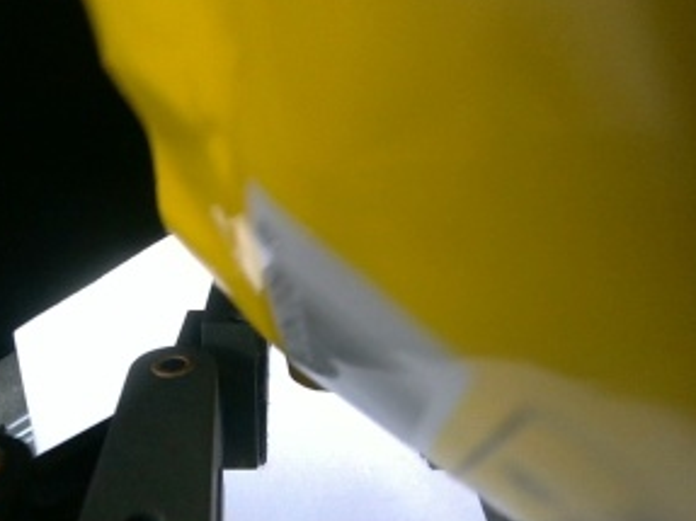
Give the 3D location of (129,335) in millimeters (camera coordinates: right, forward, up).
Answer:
(-129, 298, -44)

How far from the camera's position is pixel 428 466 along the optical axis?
8.44 inches

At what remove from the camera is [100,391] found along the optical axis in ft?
0.901

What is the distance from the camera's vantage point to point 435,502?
20.4 centimetres

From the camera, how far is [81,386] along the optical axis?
0.920 feet

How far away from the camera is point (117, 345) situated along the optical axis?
29.5 centimetres

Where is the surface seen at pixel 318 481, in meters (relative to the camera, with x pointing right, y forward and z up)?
(-0.013, 0.218, -0.091)

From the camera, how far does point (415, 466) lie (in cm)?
21.5

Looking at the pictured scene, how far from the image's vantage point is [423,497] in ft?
0.675

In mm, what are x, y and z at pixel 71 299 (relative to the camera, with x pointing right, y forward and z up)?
(-185, 333, -26)

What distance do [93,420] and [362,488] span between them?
0.147 metres

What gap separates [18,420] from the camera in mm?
1139

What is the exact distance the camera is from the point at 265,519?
0.692 feet

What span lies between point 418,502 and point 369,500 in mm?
19
